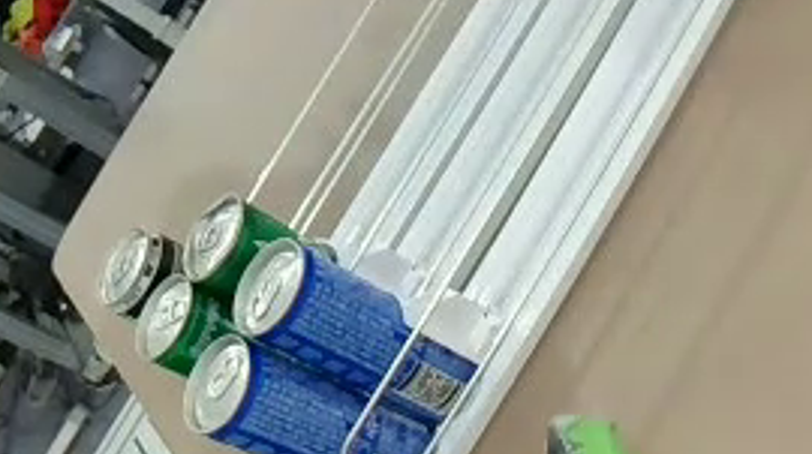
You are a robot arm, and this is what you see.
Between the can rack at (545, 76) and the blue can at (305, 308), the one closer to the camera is the blue can.
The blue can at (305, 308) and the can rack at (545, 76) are 0.243 m apart.
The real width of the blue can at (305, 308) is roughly 0.050 m.
